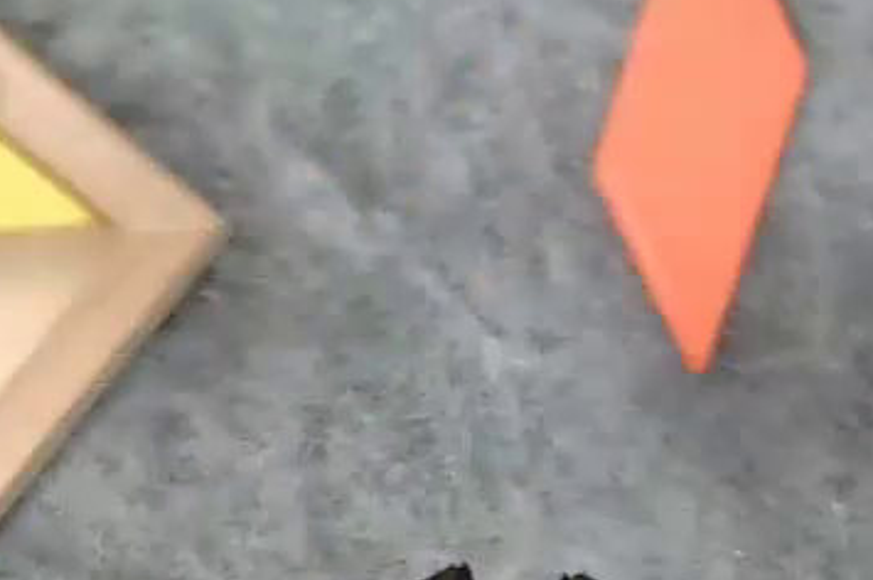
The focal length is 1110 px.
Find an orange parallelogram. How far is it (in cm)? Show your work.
Location: (697, 101)
Endpoints: (616, 87), (789, 144)
Apparent span = sqrt((789 - 616)**2 + (144 - 87)**2) = 182 px
Actual span ~ 2.8 cm
Distance = focal length * actual span / apparent span = 1110 * 2.8 / 182 = 17.1 cm
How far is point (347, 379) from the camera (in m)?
0.175
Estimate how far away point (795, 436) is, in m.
0.181
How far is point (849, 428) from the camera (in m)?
0.181
